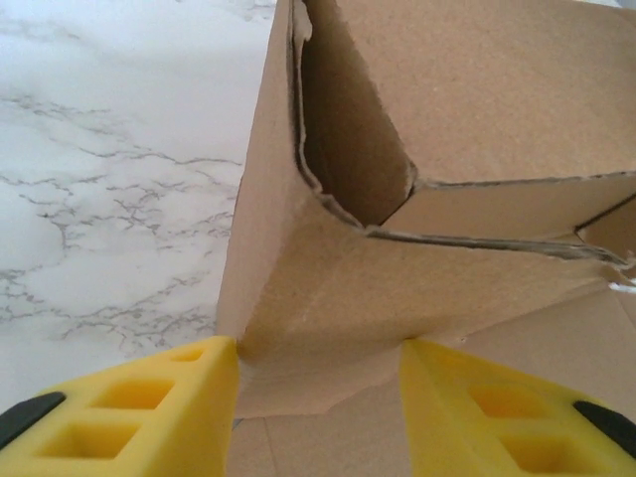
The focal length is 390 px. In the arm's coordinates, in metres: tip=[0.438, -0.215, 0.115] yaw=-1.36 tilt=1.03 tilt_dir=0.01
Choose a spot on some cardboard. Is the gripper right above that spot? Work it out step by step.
Cardboard: at (356, 439)
Spot straight below the gripper: (320, 358)
Error right in the picture ≈ 0.050 m
Error up in the picture ≈ -0.019 m
Picture right, in the arm's axes = (cos(yaw), sin(yaw)) = (cos(-1.36), sin(-1.36)) = (0.209, -0.978)
Picture up, in the arm's axes = (-sin(yaw), cos(yaw)) = (0.978, 0.209)
Move = error right × picture right + error up × picture up = 0.050 × (0.209, -0.978) + (-0.019) × (0.978, 0.209) = (-0.008, -0.053) m
Target = tip + move = (0.438, -0.215) + (-0.008, -0.053) = (0.430, -0.268) m
Length of the move = √((-0.008)² + (-0.053)²) = 0.054 m
Lined up (within 0.02 m)? 0.054 ≥ 0.02, so no
